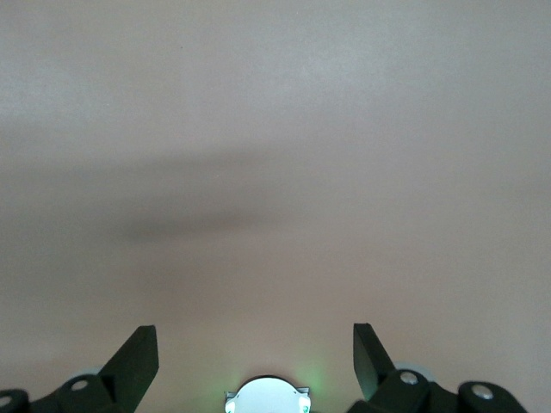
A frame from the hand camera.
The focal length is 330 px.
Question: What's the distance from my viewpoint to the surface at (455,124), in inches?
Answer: Depth: 22.4 in.

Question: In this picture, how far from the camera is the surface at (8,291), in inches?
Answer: Depth: 25.8 in.

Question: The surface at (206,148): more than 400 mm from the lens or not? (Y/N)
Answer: Y

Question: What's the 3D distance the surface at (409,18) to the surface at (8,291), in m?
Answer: Around 0.886 m, point to point.

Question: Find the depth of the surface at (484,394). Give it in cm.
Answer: Its depth is about 9.3 cm.

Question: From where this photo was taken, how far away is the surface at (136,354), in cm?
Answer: Around 12.9 cm.

